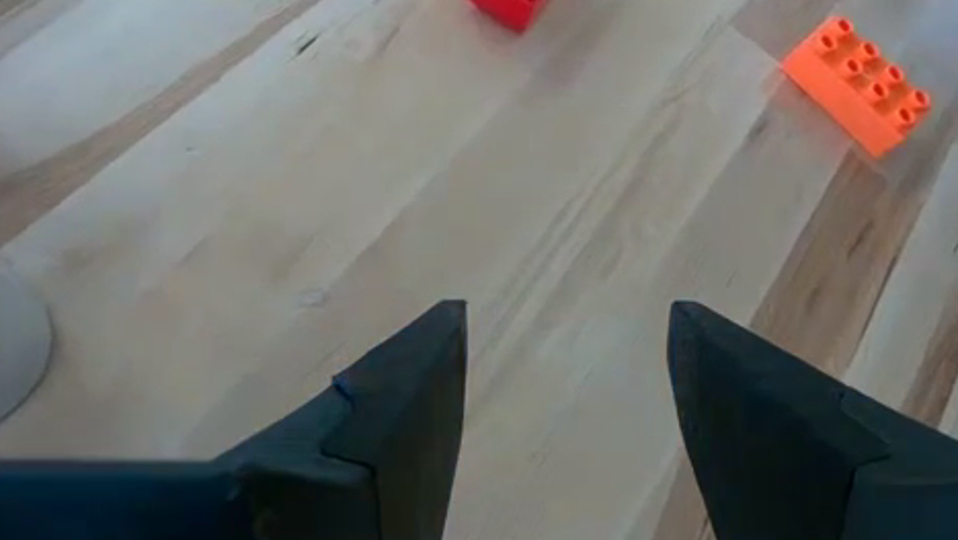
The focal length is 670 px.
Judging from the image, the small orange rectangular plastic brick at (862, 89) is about six centimetres long.
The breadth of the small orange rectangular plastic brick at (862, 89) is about four centimetres.
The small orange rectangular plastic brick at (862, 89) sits thirty-one centimetres from the camera.
